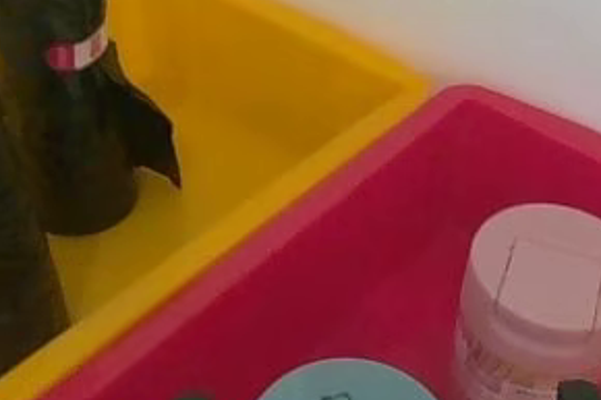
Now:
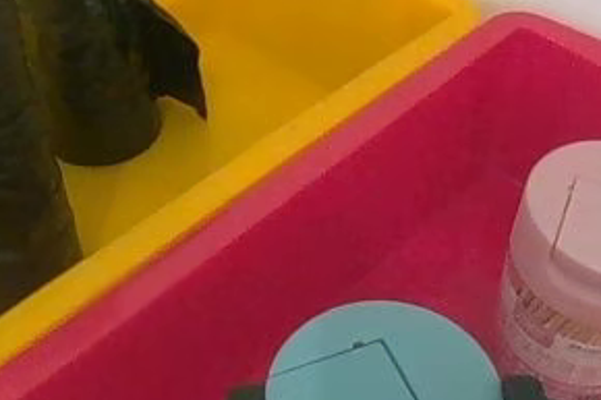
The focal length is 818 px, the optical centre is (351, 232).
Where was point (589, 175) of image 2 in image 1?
[528, 235]
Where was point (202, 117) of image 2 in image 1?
[176, 185]
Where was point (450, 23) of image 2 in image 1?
[404, 96]
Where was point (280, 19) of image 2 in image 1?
[248, 92]
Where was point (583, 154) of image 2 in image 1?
[523, 216]
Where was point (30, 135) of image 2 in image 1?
[20, 212]
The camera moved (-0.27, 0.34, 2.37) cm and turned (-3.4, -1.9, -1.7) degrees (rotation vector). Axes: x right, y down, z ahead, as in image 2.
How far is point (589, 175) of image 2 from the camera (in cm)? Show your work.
Match in image 1: (528, 235)
Lens distortion: small
With the camera's turn undone = (528, 235) rotated by (3.4, 1.9, 1.7) degrees = (557, 192)
Disparity in x = 557 - 589 = -32 px
Pixels from centre = 557 - 351 = 206 px
Depth = (focal length * move right - pixels from centre * move ahead) / disparity = (818 * (-0.27) - 206 * 2.37) / (-32) = (-220.86 - 488.22) / (-32) = -709.08 / (-32) = 22.2 cm
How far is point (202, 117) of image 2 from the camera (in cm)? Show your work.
Match in image 1: (176, 185)
Lens distortion: small
With the camera's turn undone = (176, 185) rotated by (3.4, 1.9, 1.7) degrees = (206, 132)
Disparity in y = 132 - 117 = 15 px
Pixels from centre = 132 - 232 = -100 px
Depth = (focal length * move down - pixels from centre * move ahead) / disparity = (818 * 0.34 - (-100) * 2.37) / 15 = (278.12 - (-237)) / 15 = 515.12 / 15 = 34.3 cm
